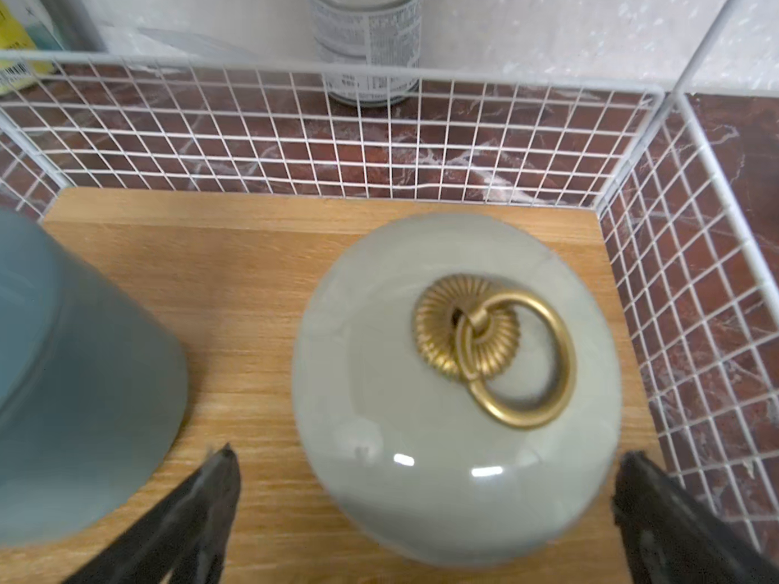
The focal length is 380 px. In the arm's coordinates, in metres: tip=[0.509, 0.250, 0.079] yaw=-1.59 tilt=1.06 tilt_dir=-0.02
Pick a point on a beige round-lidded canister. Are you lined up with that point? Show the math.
Beige round-lidded canister: pixel (453, 394)
Going straight down, the gripper lands at: (427, 466)
Error right in the image ≈ 0.004 m
Error up in the image ≈ 0.008 m
Image right, in the arm's axes = (cos(yaw), sin(yaw)) = (cos(-1.59), sin(-1.59)) = (-0.019, -1.000)
Image up, in the arm's axes = (-sin(yaw), cos(yaw)) = (1.000, -0.019)
Move = error right × image right + error up × image up = 0.004 × (-0.019, -1.000) + 0.008 × (1.000, -0.019) = (0.008, -0.004) m
Goal = tip + move = (0.509, 0.250) + (0.008, -0.004) = (0.517, 0.246) m
Distance to move = √(0.008² + (-0.004)²) = 0.009 m
Lined up (within 0.02 m)? 0.009 < 0.02, so yes
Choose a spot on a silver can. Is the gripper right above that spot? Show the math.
Silver can: pixel (363, 21)
Going straight down, the gripper lands at: (427, 466)
Error right in the image ≈ -0.038 m
Error up in the image ≈ 0.214 m
Image right, in the arm's axes = (cos(yaw), sin(yaw)) = (cos(-1.59), sin(-1.59)) = (-0.019, -1.000)
Image up, in the arm's axes = (-sin(yaw), cos(yaw)) = (1.000, -0.019)
Move = error right × image right + error up × image up = -0.038 × (-0.019, -1.000) + 0.214 × (1.000, -0.019) = (0.215, 0.034) m
Goal = tip + move = (0.509, 0.250) + (0.215, 0.034) = (0.724, 0.284) m
Distance to move = √(0.215² + 0.034²) = 0.218 m
Lined up (within 0.02 m)? 0.218 ≥ 0.02, so no
